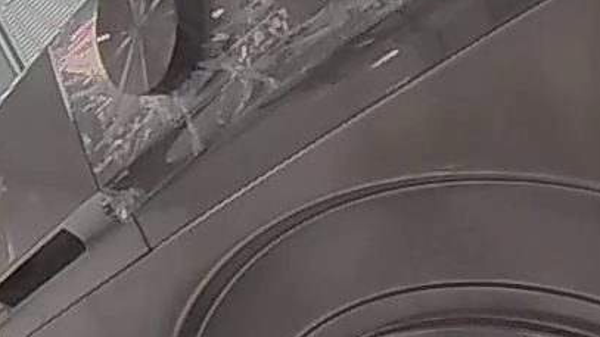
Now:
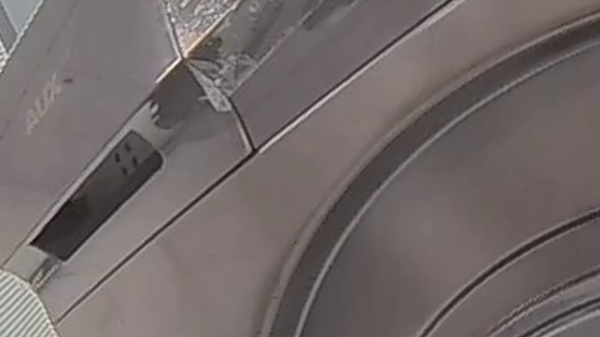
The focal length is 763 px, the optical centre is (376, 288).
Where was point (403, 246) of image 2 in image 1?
[256, 314]
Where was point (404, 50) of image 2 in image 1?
[247, 195]
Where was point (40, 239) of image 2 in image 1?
out of view
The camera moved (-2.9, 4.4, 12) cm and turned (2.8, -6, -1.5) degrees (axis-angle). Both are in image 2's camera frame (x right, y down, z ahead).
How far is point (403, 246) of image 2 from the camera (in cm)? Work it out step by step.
Same point in image 1: (256, 314)
Lens distortion: small
With the camera's turn undone = (256, 314) rotated by (-2.8, 6, 1.5) degrees = (336, 349)
Parallax in y = 349 − 246 = 103 px
Pixels from centre = 349 − 288 = 61 px
Depth = (focal length × move down − pixels from centre × move ahead) / parallax = (763 × 4.4 − 61 × 12) / 103 = (3357.2 − 732) / 103 = 2625.2 / 103 = 25.5 cm
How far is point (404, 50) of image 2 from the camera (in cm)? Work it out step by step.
Same point in image 1: (247, 195)
Lens distortion: too large to triangulate
Depth by eye ≈ 21.6 cm
